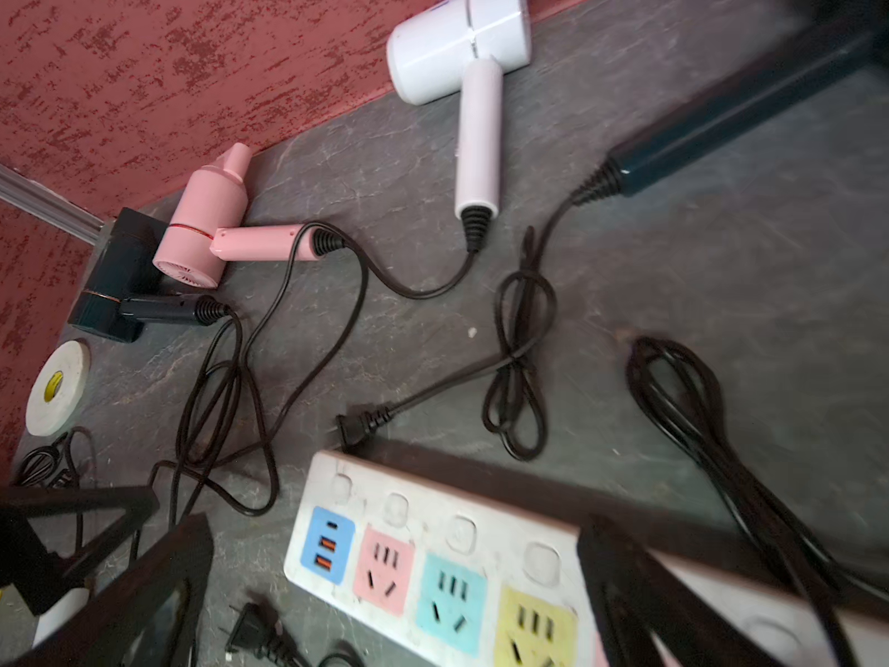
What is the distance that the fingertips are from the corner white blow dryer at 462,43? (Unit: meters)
I'd put it at 0.349 meters.
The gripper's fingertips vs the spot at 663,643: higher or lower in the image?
In the image, the gripper's fingertips appear higher than the spot at 663,643.
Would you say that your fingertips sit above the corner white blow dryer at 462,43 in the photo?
No.
